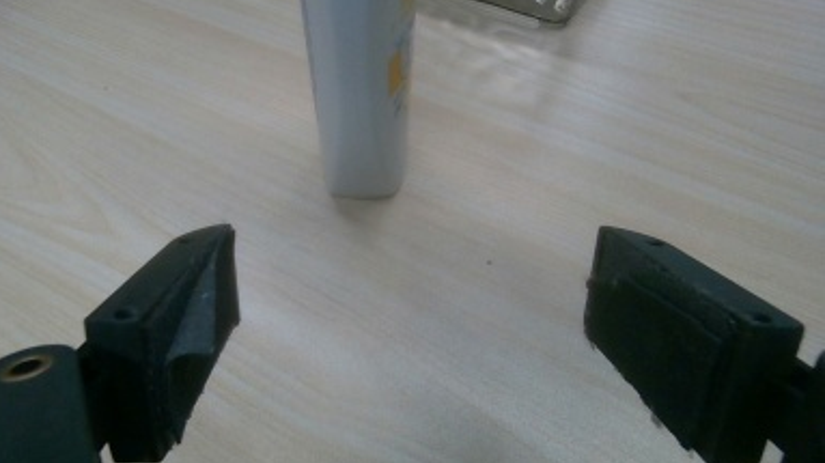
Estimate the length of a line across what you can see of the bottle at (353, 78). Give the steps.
Actual span ≈ 3.0 cm
Endpoints: (313, 78), (408, 78)
Span in the image = 408 − 313 = 95 px
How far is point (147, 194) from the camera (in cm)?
19.2
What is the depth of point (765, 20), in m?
0.259
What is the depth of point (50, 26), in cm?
26.7
